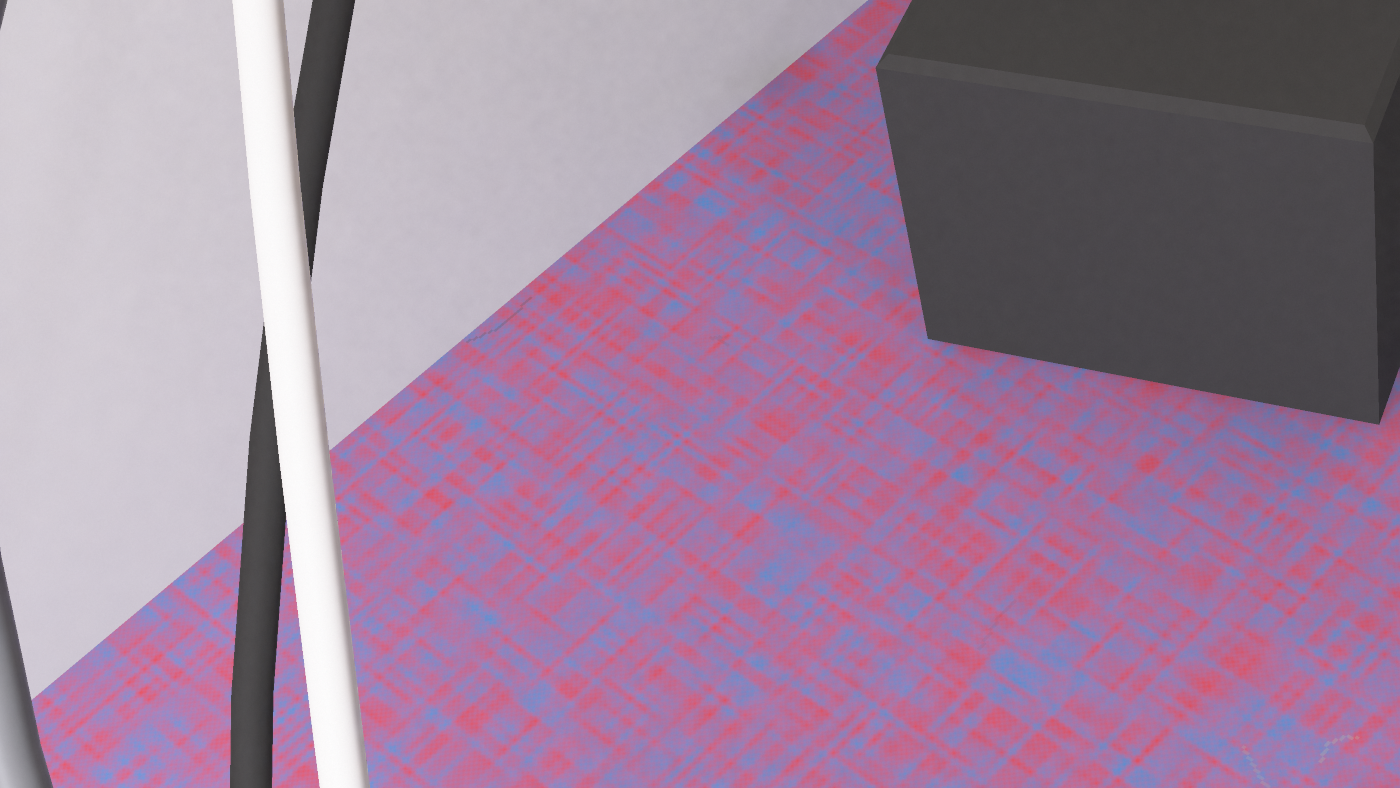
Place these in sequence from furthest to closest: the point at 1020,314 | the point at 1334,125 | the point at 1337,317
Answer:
the point at 1020,314
the point at 1337,317
the point at 1334,125

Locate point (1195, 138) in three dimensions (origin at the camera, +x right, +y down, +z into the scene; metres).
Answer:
(0.086, -0.044, 0.499)

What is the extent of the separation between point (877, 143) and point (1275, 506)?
0.131 m

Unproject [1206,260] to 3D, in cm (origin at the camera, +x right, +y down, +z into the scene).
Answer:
(9.2, -2.4, 52.2)

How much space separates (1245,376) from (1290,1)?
0.074 meters

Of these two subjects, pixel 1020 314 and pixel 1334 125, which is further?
pixel 1020 314

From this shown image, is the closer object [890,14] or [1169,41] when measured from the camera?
[1169,41]

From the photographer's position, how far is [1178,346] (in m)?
0.543

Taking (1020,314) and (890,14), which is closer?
(1020,314)

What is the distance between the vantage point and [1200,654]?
20.19 inches

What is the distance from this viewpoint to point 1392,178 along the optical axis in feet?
1.653

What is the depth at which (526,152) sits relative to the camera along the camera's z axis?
1.926ft

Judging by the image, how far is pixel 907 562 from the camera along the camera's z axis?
539 mm

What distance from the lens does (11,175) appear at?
0.495 meters

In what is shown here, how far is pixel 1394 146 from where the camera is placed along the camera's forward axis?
0.500 metres

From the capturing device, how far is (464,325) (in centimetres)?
59.8

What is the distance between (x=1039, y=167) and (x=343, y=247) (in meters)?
0.138

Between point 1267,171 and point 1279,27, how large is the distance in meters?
0.026

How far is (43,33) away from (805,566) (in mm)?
170

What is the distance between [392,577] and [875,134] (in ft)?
0.475

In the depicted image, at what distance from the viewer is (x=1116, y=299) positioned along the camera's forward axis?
0.540 m

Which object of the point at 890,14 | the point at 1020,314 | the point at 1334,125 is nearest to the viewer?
the point at 1334,125

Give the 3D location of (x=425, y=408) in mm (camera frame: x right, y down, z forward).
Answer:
(-56, 3, 588)
